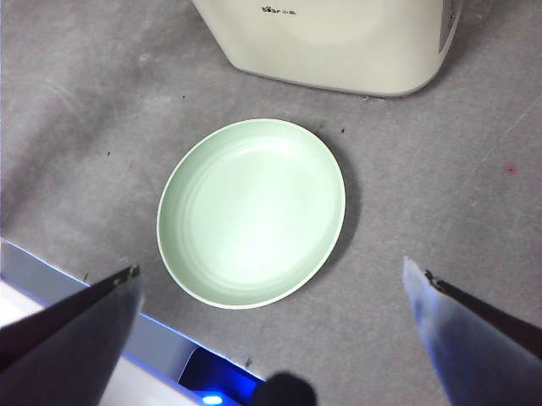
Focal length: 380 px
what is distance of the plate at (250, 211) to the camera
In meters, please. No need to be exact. About 0.39 meters.
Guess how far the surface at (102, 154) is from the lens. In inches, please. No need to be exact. About 19 inches.
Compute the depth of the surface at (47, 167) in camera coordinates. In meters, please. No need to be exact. About 0.51 meters.
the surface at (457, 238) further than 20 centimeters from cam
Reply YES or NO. YES.
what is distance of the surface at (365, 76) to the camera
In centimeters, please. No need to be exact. About 36 centimeters.
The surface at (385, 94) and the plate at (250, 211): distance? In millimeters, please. About 179 millimeters.
